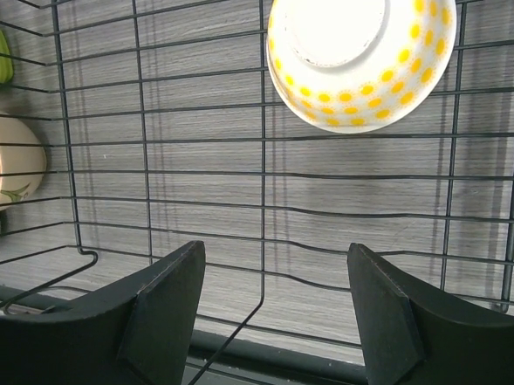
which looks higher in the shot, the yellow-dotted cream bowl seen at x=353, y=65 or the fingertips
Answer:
The yellow-dotted cream bowl seen at x=353, y=65.
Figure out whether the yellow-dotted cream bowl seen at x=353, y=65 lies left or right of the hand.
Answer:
Right.
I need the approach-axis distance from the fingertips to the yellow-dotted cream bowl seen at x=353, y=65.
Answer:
9.5cm.
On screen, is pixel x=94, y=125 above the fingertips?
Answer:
Yes.
